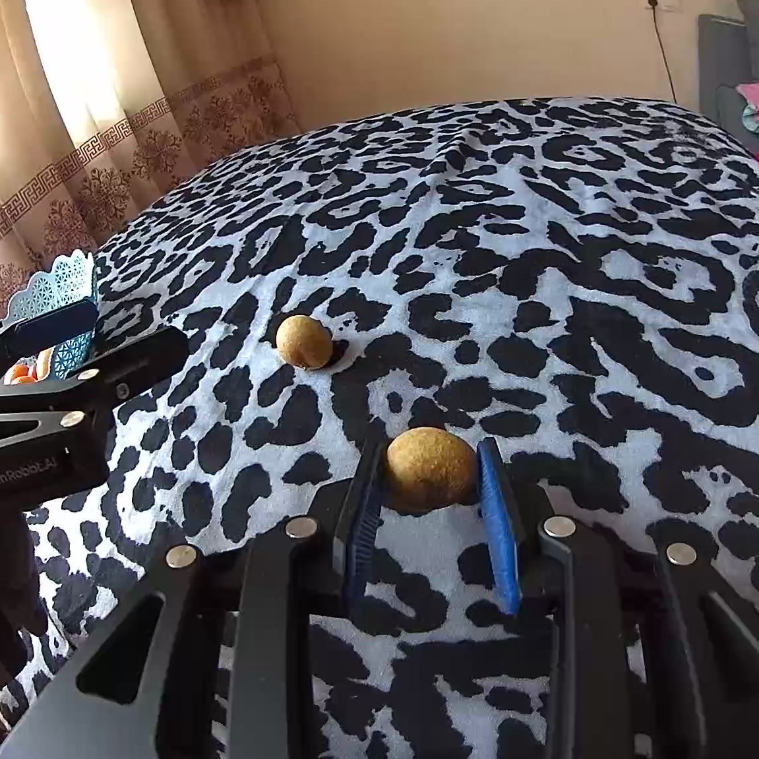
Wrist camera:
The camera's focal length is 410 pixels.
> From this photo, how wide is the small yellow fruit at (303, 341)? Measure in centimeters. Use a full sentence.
The span of the small yellow fruit at (303, 341) from edge to edge is 2.8 cm.
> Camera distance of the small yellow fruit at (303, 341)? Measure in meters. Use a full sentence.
The small yellow fruit at (303, 341) is at a depth of 0.187 m.
